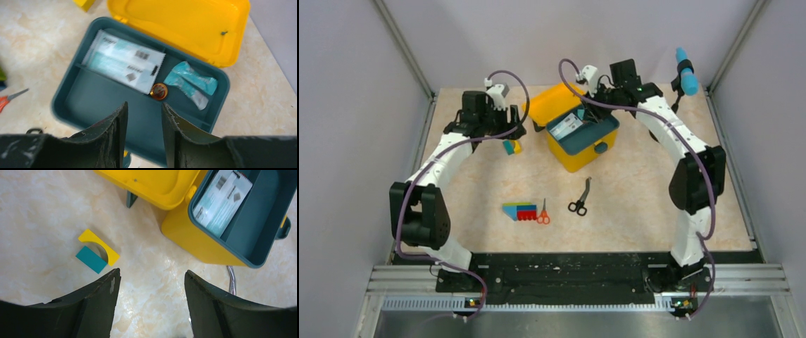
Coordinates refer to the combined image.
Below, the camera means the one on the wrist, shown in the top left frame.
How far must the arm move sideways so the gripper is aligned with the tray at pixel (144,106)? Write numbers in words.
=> Two millimetres left.
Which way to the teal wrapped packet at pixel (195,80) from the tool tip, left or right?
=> Right.
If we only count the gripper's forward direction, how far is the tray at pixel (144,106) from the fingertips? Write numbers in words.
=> Forty-one millimetres.
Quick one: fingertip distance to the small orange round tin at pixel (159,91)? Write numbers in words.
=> Seventy-eight millimetres.
